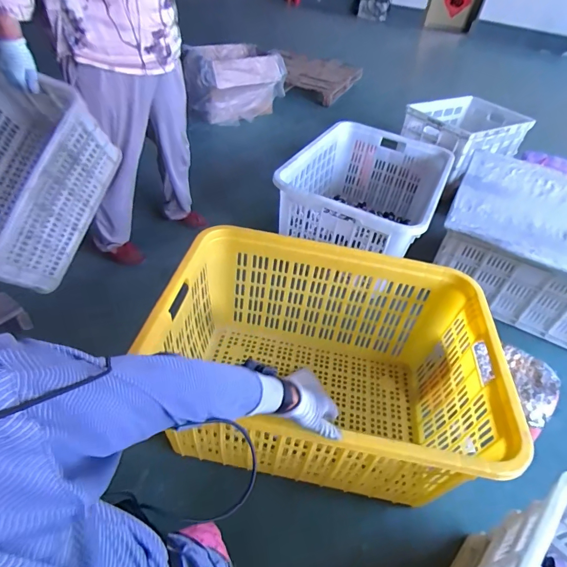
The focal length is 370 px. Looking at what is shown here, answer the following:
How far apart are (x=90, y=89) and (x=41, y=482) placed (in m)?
1.153

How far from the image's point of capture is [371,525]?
3.181 feet

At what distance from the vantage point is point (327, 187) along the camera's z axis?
206.2cm

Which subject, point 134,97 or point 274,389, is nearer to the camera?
point 274,389

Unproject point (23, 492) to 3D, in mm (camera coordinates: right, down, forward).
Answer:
(-150, 120, 214)

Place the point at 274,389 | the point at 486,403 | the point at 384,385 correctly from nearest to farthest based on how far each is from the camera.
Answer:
the point at 274,389 → the point at 486,403 → the point at 384,385

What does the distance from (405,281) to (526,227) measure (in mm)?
556

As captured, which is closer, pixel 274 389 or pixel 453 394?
pixel 274 389

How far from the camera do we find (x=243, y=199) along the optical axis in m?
2.343

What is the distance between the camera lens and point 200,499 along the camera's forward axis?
97.6cm

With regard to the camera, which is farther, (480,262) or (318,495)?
(480,262)

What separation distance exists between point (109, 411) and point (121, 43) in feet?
3.537

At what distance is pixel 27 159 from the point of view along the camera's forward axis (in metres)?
1.213

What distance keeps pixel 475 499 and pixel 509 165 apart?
4.569ft

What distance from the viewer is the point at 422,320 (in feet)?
4.020

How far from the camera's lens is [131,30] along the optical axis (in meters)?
1.005

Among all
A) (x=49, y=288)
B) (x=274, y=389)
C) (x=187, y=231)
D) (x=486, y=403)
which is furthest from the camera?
(x=187, y=231)

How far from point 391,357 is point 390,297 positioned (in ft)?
0.870

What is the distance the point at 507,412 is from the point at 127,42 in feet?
4.333

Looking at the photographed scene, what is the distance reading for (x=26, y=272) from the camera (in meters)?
1.007

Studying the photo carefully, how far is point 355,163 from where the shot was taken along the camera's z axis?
200.8 cm

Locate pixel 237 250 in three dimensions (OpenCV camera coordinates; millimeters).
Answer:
(-142, -100, 1139)

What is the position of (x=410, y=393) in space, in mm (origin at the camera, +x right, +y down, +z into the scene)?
(428, 373, 1260)
